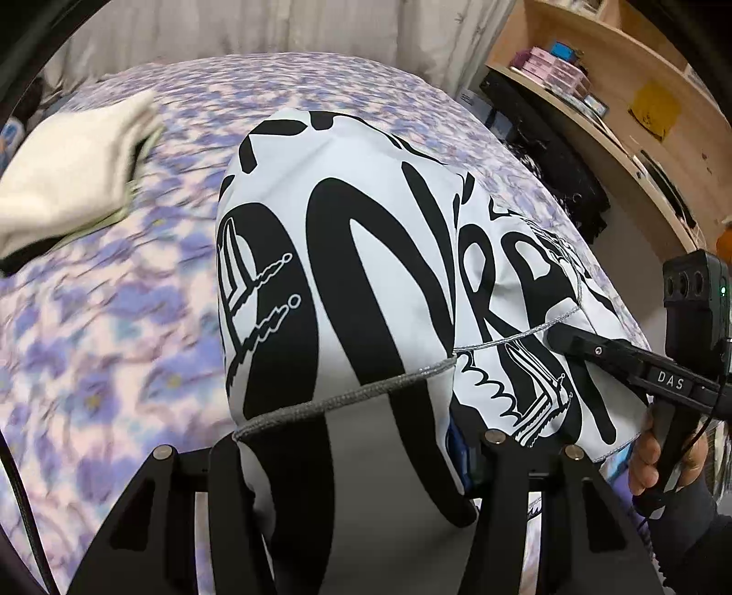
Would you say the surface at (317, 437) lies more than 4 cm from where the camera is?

Yes

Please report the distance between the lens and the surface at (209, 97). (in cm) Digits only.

41.1

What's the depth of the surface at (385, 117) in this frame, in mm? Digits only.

530

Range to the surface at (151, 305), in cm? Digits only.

21.6

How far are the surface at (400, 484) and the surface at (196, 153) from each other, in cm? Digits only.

48.1

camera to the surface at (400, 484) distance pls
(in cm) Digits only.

6.6

